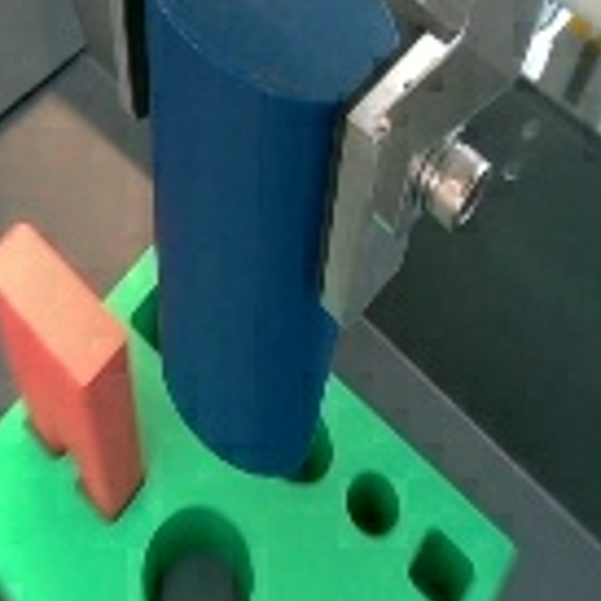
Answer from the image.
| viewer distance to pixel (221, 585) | 0.367 metres |
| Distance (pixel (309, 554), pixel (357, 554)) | 0.023 metres |
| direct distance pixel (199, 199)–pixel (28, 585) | 0.227 metres |
